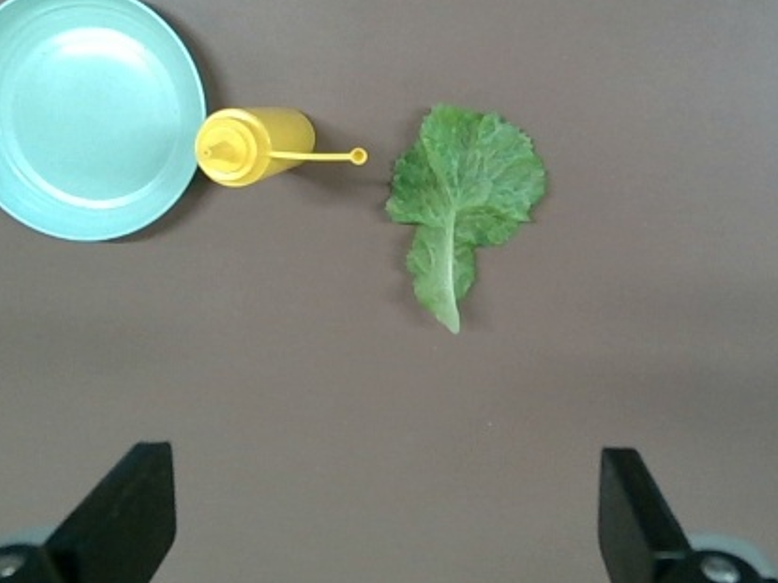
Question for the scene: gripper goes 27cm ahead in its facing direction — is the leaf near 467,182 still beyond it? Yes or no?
Yes.

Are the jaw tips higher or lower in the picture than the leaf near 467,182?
Lower.

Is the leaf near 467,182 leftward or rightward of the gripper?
Right.

